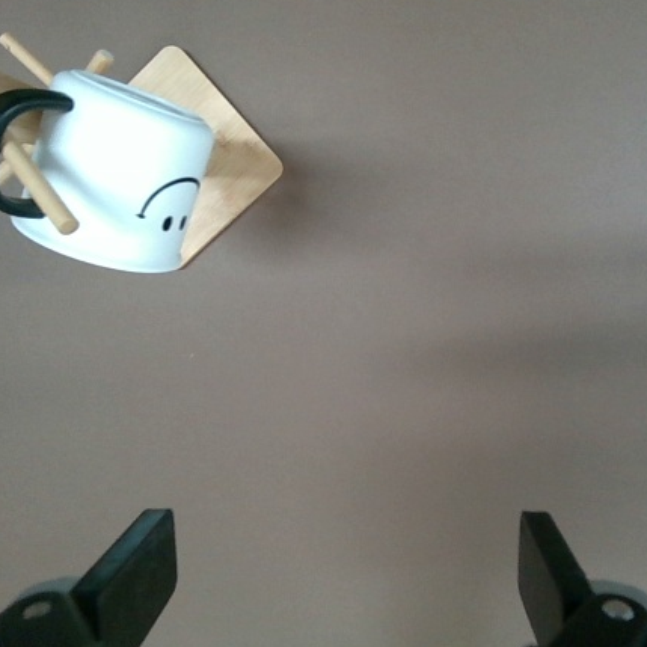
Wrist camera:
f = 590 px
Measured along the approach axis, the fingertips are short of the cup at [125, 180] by 14.9 centimetres.
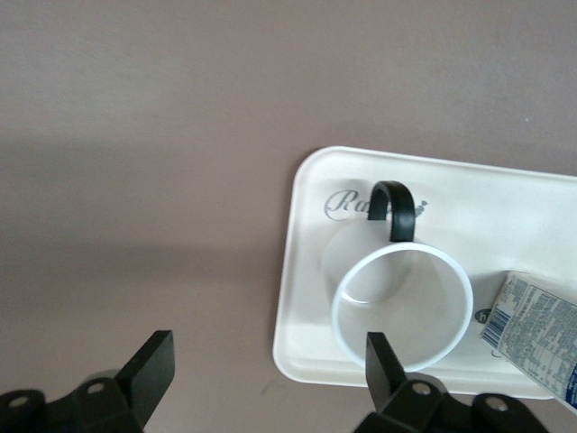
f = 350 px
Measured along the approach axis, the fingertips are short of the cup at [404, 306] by 13.1 centimetres.
